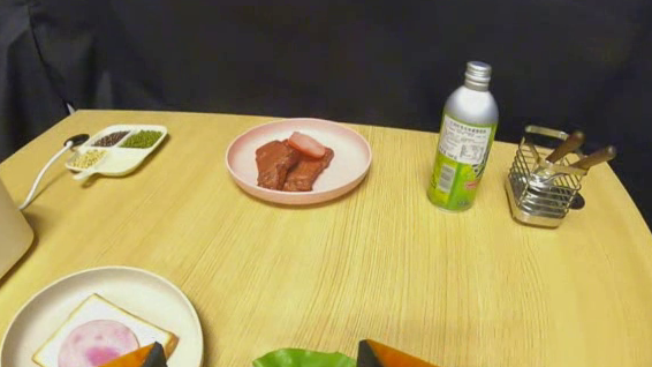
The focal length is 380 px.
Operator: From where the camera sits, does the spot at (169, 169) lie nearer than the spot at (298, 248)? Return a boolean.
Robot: false
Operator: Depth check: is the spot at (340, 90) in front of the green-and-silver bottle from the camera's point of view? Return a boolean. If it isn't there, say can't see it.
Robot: false
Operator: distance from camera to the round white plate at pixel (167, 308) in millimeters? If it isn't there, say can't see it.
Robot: 301 mm
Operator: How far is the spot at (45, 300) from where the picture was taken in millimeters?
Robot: 272 mm
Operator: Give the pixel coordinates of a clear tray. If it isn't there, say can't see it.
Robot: can't see it
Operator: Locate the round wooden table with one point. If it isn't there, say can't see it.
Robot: (497, 308)
